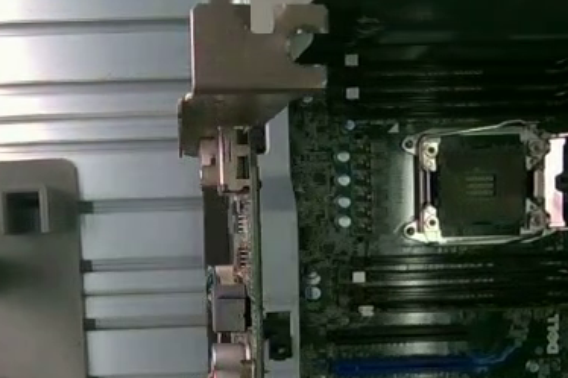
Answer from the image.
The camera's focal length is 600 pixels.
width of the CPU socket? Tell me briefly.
The CPU socket is roughly 82mm across.
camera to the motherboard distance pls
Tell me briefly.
Relative to the camera, the motherboard sits at a depth of 385mm.
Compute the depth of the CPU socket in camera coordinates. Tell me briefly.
Seen from the camera, the CPU socket lies at a depth of 384mm.
